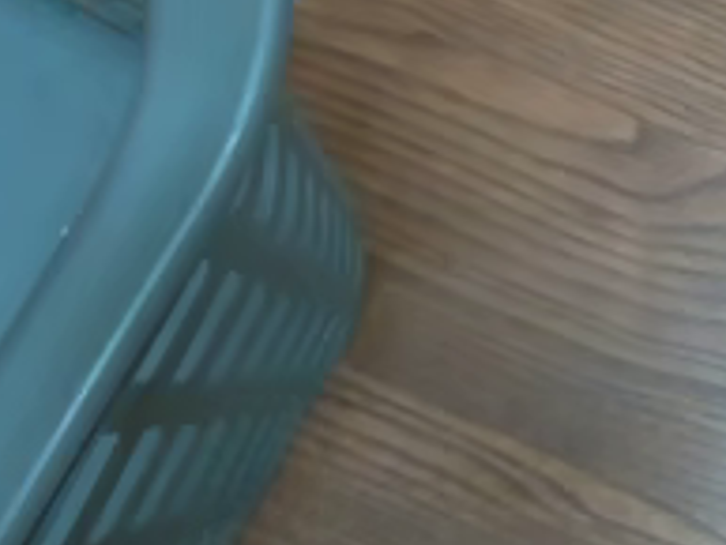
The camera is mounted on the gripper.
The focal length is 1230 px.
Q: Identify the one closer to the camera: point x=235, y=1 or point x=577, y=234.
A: point x=235, y=1
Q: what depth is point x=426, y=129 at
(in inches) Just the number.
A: 17.9
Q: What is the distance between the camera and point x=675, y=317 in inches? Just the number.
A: 16.7
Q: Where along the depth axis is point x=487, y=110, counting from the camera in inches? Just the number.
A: 17.8
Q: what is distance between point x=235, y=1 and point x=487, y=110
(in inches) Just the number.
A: 11.3
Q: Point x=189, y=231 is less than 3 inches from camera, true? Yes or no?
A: no
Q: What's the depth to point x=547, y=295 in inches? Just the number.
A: 17.2
